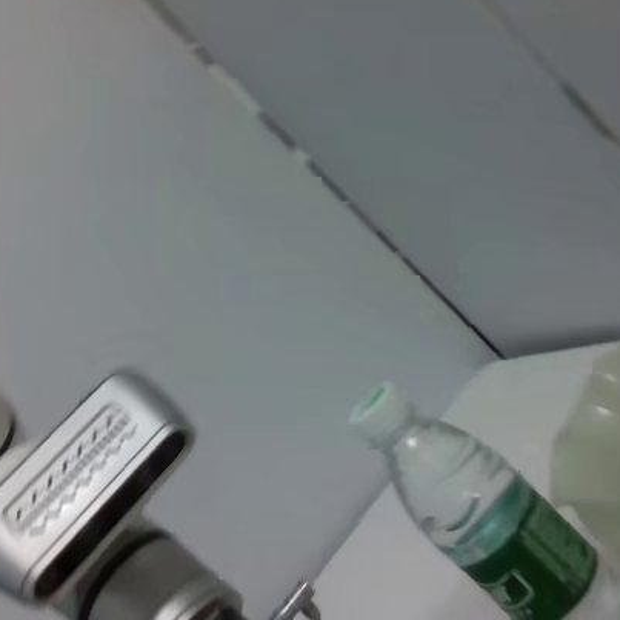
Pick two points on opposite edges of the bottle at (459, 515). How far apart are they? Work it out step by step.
Real size ≈ 5.8 cm
Edges: (432, 543), (509, 465)
Size in pixels = sqrt((509 - 432)^2 + (543 - 465)^2) = 110 px
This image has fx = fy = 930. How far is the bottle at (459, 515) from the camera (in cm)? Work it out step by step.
Depth = focal length * real size / size in pixels = 930 * 5.8 / 110 = 49.0 cm
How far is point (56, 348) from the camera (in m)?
0.866
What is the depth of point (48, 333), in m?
0.866
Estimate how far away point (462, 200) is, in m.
0.806
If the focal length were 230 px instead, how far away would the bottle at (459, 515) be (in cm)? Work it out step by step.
Depth = focal length * real size / size in pixels = 230 * 5.8 / 110 = 12.1 cm
